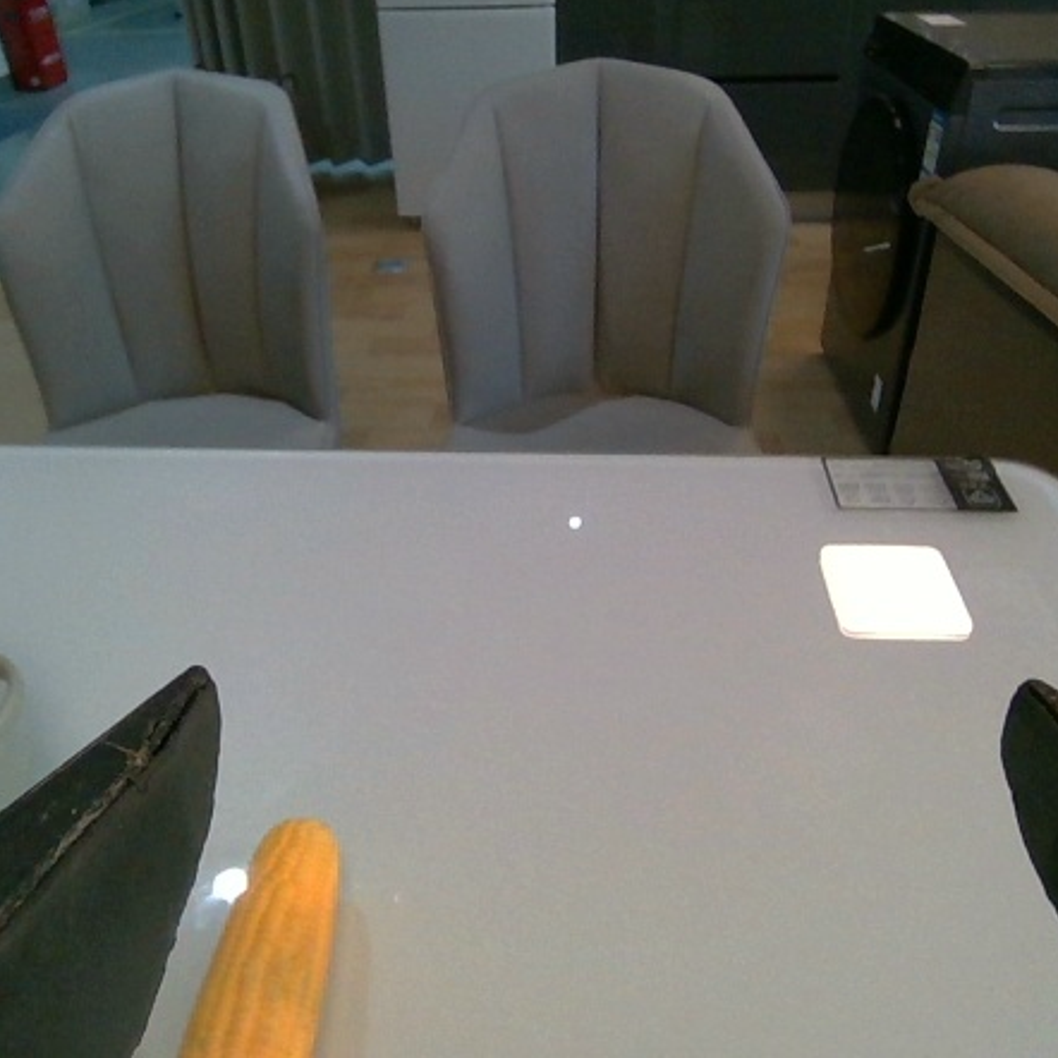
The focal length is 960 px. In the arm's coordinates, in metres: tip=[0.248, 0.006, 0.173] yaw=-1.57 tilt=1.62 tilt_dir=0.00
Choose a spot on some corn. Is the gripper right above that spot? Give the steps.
Corn: pixel (271, 946)
Going straight down, the gripper lands: below the picture
Gap right in the picture ≈ -0.119 m
Gap up in the picture ≈ 0.174 m
Picture right, in the arm's axes = (cos(yaw), sin(yaw)) = (cos(-1.57), sin(-1.57)) = (0.001, -1.000)
Picture up, in the arm's axes = (-sin(yaw), cos(yaw)) = (1.000, 0.001)
Move = gap right × picture right + gap up × picture up = -0.119 × (0.001, -1.000) + 0.174 × (1.000, 0.001) = (0.174, 0.119) m
Goal = tip + move = (0.248, 0.006) + (0.174, 0.119) = (0.422, 0.125) m
Length of the move = √(0.174² + 0.119²) = 0.211 m
Lined up (within 0.02 m)? 0.211 ≥ 0.02, so no
